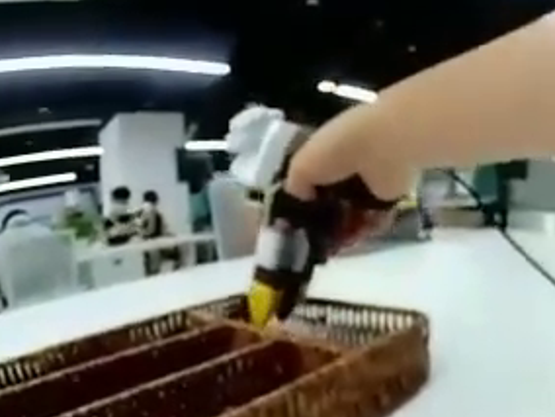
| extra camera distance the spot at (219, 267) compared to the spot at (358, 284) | 41cm. |
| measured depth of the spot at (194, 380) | 26cm. |
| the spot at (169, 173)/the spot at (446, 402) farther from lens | The spot at (169, 173). |
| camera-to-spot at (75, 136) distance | 439cm. |
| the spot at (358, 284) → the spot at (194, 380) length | 49cm. |
